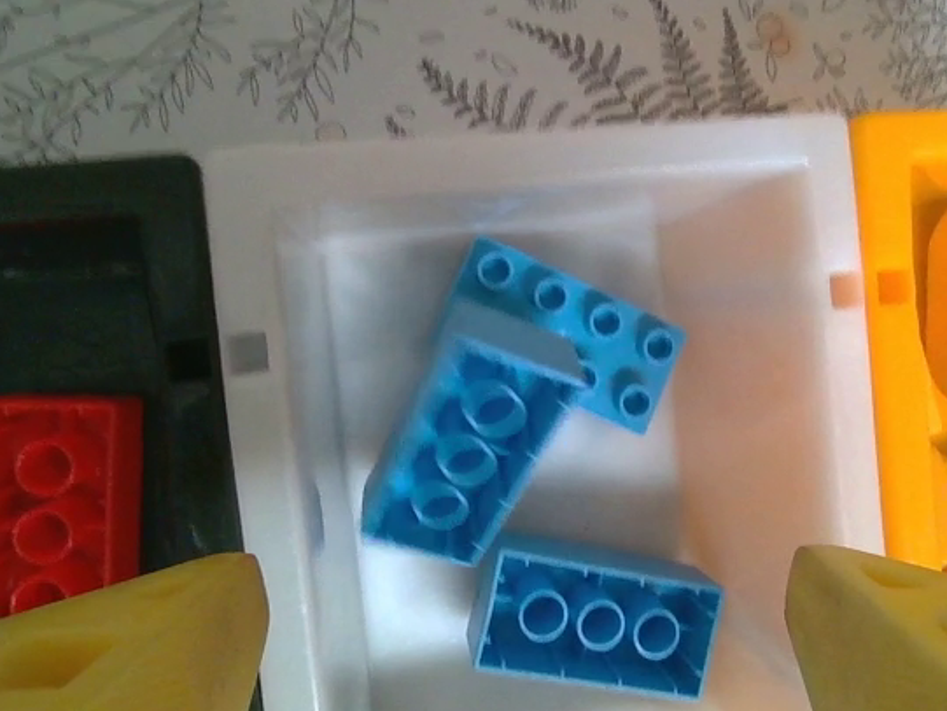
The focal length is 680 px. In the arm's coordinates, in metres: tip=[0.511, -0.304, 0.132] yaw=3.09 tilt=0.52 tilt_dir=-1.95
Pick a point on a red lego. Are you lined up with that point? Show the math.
Red lego: at (49, 506)
Going straight down, the gripper lands at: (472, 487)
Gap right in the picture ≈ -0.098 m
Gap up in the picture ≈ -0.002 m
Picture right, in the arm's axes = (cos(yaw), sin(yaw)) = (cos(3.09), sin(3.09)) = (-0.999, 0.052)
Picture up, in the arm's axes = (-sin(yaw), cos(yaw)) = (-0.052, -0.999)
Move = gap right * picture right + gap up * picture up = -0.098 * (-0.999, 0.052) + (-0.002) * (-0.052, -0.999) = (0.098, -0.003) m
Target = tip + move = (0.511, -0.304) + (0.098, -0.003) = (0.609, -0.307) m
Length of the move = sqrt(0.098^2 + (-0.003)^2) = 0.098 m
Lined up (within 0.02 m)? 0.098 >= 0.02, so no
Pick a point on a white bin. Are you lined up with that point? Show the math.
White bin: at (508, 154)
Going straight down, the gripper lands at: (472, 487)
Gap right in the picture ≈ 0.003 m
Gap up in the picture ≈ 0.067 m
Picture right, in the arm's axes = (cos(yaw), sin(yaw)) = (cos(3.09), sin(3.09)) = (-0.999, 0.052)
Picture up, in the arm's axes = (-sin(yaw), cos(yaw)) = (-0.052, -0.999)
Move = gap right * picture right + gap up * picture up = 0.003 * (-0.999, 0.052) + 0.067 * (-0.052, -0.999) = (-0.006, -0.067) m
Target = tip + move = (0.511, -0.304) + (-0.006, -0.067) = (0.505, -0.371) m
Length of the move = sqrt((-0.006)^2 + (-0.067)^2) = 0.067 m
Lined up (within 0.02 m)? 0.067 >= 0.02, so no
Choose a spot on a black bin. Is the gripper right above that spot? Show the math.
Black bin: at (88, 200)
Going straight down, the gripper lands at: (472, 487)
Gap right in the picture ≈ -0.067 m
Gap up in the picture ≈ 0.058 m
Picture right, in the arm's axes = (cos(yaw), sin(yaw)) = (cos(3.09), sin(3.09)) = (-0.999, 0.052)
Picture up, in the arm's axes = (-sin(yaw), cos(yaw)) = (-0.052, -0.999)
Move = gap right * picture right + gap up * picture up = -0.067 * (-0.999, 0.052) + 0.058 * (-0.052, -0.999) = (0.064, -0.061) m
Target = tip + move = (0.511, -0.304) + (0.064, -0.061) = (0.575, -0.365) m
Length of the move = sqrt(0.064^2 + (-0.061)^2) = 0.088 m
Lined up (within 0.02 m)? 0.088 >= 0.02, so no
